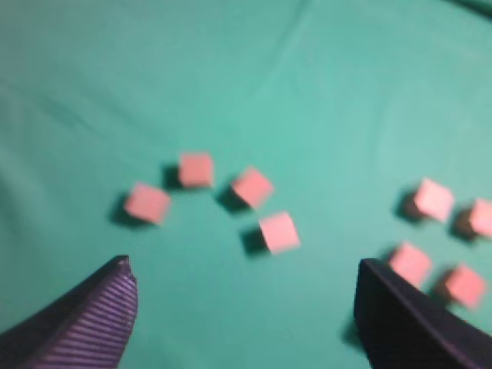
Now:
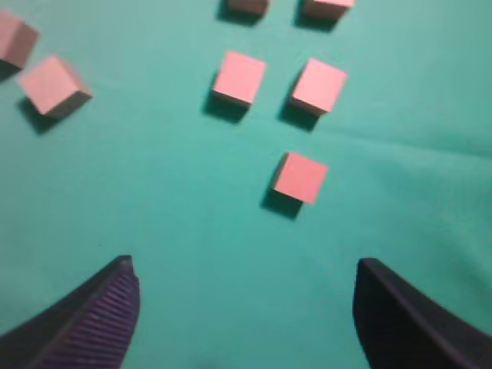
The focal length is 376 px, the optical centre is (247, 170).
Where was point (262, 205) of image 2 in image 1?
hidden
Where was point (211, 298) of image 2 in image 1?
out of view
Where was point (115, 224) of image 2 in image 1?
[265, 330]
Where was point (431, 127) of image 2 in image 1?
out of view
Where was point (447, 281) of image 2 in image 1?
out of view
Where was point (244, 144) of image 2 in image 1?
hidden
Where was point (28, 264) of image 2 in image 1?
[189, 345]
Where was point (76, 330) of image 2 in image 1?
on the gripper
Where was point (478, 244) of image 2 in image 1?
out of view
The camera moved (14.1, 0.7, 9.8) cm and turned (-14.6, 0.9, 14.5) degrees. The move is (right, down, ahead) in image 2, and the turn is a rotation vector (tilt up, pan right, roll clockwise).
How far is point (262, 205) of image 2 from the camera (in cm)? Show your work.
Match in image 1: hidden, so can't triangulate
Estimated depth ≈ 30.2 cm
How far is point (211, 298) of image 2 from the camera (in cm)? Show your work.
Match in image 1: out of view, so can't triangulate
Estimated depth ≈ 30.4 cm
